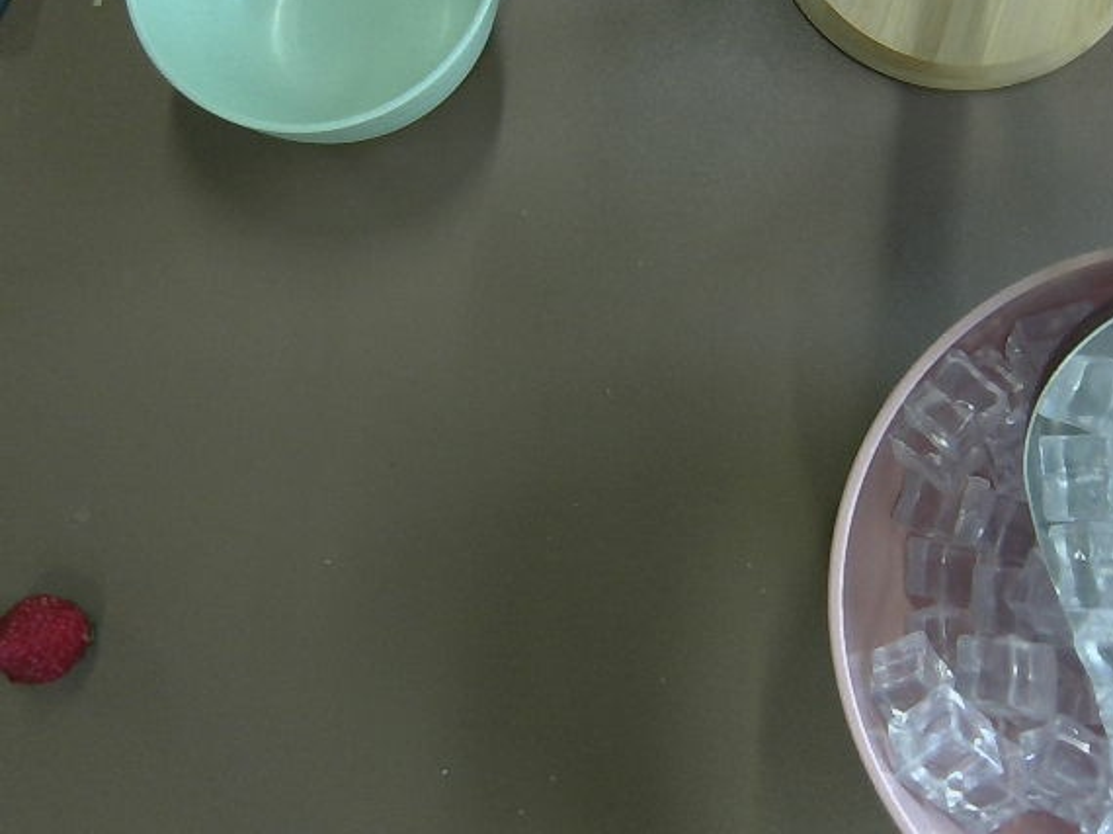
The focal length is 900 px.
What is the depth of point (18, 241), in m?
0.37
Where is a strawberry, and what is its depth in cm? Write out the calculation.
Position in the image: (45, 629)
Edges: (45, 594), (45, 682)
Span in pixels = 682 - 594 = 88 px
Physical span: about 3.1 cm
Distance = focal length * physical span / span in pixels = 900 * 3.1 / 88 = 31.7 cm
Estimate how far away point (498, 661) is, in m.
0.34
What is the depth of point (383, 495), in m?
0.35
